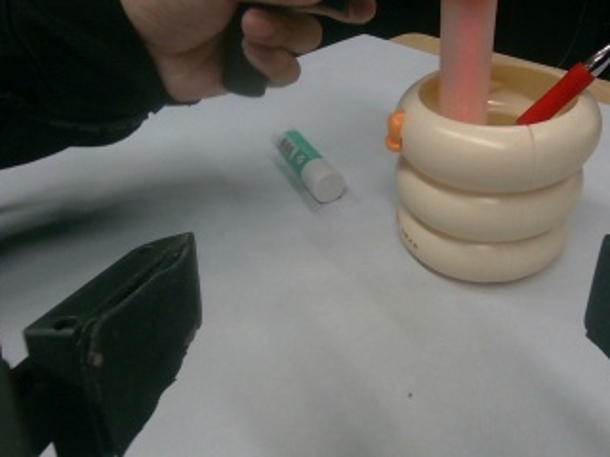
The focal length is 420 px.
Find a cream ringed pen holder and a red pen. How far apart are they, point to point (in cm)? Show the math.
Cream ringed pen holder: pixel (488, 178), depth: about 18.6 cm
Red pen: pixel (584, 71), depth: about 19.3 cm
Gap across the image: about 7.0 cm
Depth gap = 19.3 - 18.6 = 0.7 cm
Straight-line distance = sqrt(gap across the image^2 + depth gap^2) = sqrt(7.0^2 + 0.7^2) = 7.0 cm
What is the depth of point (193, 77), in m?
0.222
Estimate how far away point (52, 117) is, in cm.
22.2
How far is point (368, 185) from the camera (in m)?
0.328
